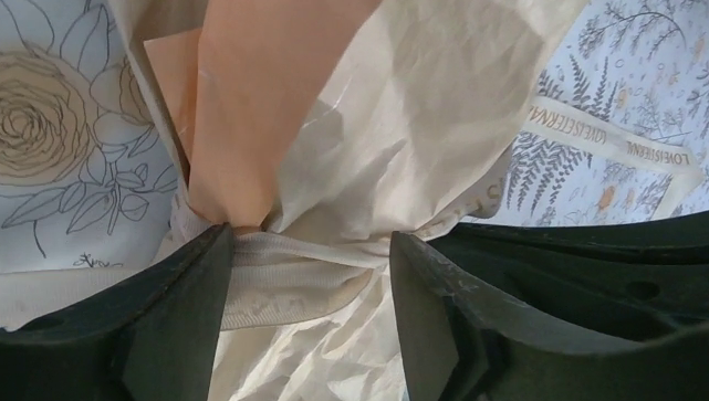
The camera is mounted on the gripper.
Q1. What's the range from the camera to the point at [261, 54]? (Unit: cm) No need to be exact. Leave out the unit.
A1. 12

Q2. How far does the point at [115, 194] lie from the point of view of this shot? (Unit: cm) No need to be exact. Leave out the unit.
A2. 15

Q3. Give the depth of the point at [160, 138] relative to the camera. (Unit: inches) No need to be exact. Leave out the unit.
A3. 6

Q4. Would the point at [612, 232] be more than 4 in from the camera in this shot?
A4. yep

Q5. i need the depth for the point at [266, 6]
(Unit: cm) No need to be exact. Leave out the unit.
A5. 12

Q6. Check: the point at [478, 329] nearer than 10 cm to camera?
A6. yep

